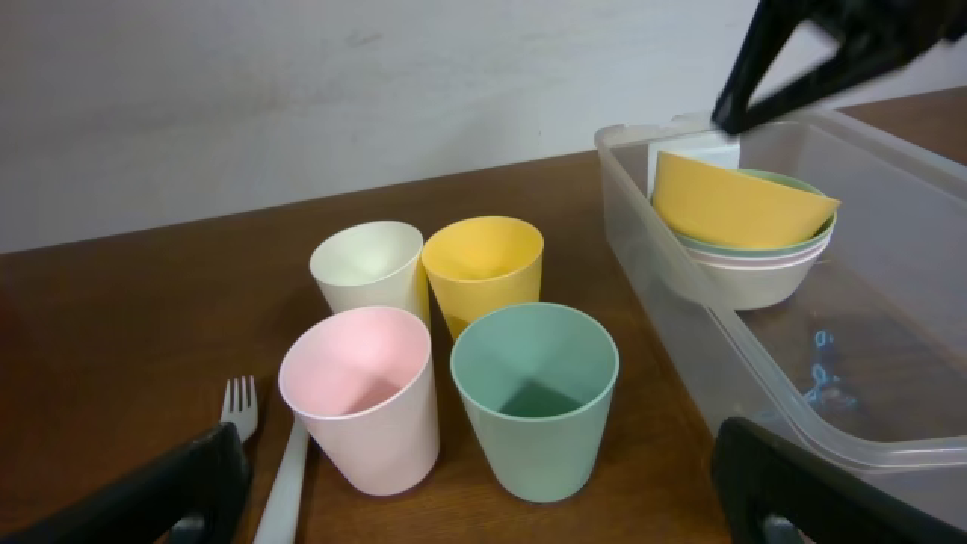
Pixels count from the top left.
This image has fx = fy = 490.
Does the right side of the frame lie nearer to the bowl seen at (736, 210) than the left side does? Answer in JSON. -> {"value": "yes"}
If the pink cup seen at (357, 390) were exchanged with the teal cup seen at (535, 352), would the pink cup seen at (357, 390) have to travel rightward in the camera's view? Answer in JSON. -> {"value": "yes"}
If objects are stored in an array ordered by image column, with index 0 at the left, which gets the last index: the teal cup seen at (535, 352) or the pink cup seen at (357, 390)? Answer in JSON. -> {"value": "the teal cup"}
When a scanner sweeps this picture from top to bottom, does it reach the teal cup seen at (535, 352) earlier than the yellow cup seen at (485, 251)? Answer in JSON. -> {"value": "no"}
